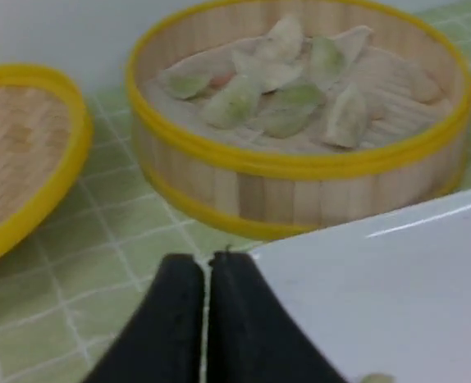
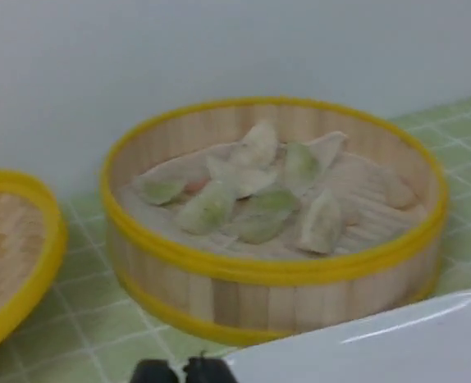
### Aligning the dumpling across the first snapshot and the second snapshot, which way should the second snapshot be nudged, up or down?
Up.

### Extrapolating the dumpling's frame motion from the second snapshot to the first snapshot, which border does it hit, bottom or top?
Top.

